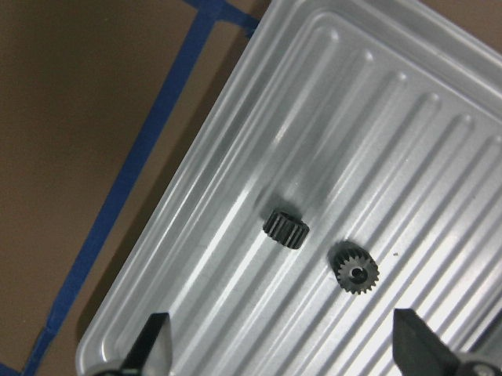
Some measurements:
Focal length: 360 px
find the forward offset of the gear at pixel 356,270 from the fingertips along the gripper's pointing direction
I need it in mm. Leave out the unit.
30
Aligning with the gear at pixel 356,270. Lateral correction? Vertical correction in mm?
right 42, up 12
